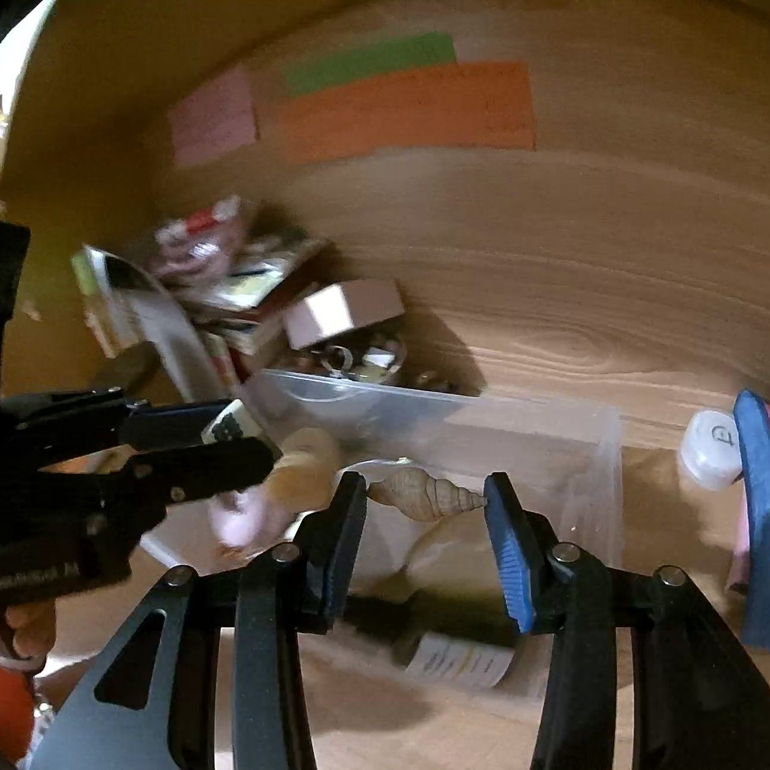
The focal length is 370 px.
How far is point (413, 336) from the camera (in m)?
0.325
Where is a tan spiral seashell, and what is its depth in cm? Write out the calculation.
Position in the image: (425, 498)
Opposite edges: (415, 520), (434, 477)
Span in the image = sqrt((434 - 415)^2 + (520 - 477)^2) = 47 px
Physical span ≈ 1.6 cm
Distance from the camera = focal length * physical span / span in the image = 370 * 1.6 / 47 = 12.6 cm
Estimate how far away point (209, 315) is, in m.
0.248
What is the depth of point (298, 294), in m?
0.294
